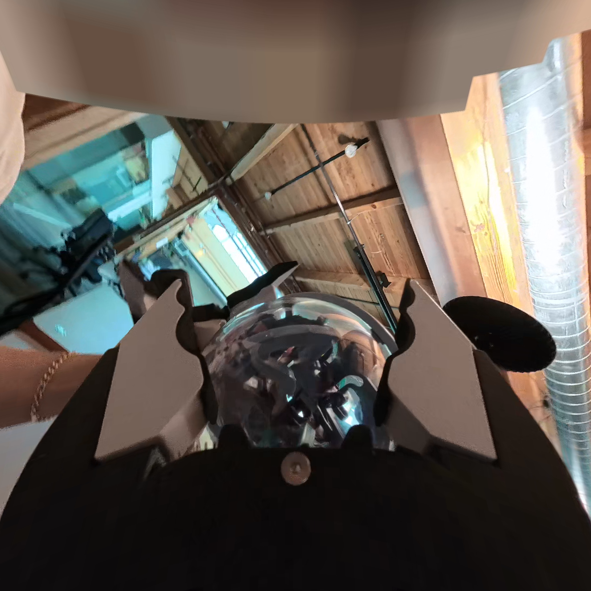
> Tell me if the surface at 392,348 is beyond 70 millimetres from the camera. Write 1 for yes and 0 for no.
1
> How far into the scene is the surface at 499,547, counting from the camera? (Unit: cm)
Its depth is about 4.0 centimetres.
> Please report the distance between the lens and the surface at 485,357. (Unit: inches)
Roughly 3.1 inches.
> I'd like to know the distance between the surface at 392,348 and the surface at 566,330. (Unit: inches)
Roughly 85.2 inches in a straight line.
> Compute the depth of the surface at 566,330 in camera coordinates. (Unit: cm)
Looks like 155.8 centimetres.
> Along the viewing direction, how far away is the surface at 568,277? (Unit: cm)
139.1 centimetres or so.
